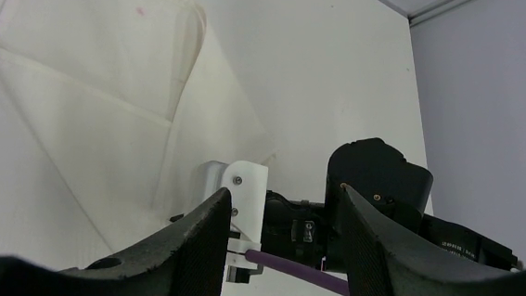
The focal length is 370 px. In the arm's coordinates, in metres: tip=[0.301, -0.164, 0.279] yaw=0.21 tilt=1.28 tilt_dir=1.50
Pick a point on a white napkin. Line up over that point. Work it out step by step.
White napkin: at (115, 70)
Going straight down, the gripper lands at: (93, 228)
Offset right in the picture ≈ -0.002 m
Offset up in the picture ≈ 0.161 m
Picture right, in the arm's axes = (cos(yaw), sin(yaw)) = (cos(0.21), sin(0.21)) = (0.978, 0.208)
Picture up, in the arm's axes = (-sin(yaw), cos(yaw)) = (-0.208, 0.978)
Move = offset right * picture right + offset up * picture up = -0.002 * (0.978, 0.208) + 0.161 * (-0.208, 0.978) = (-0.035, 0.157) m
Target = tip + move = (0.301, -0.164) + (-0.035, 0.157) = (0.266, -0.007) m
Length of the move = sqrt((-0.035)^2 + 0.157^2) = 0.161 m
Lined up before moving (within 0.02 m)? 0.161 >= 0.02, so no
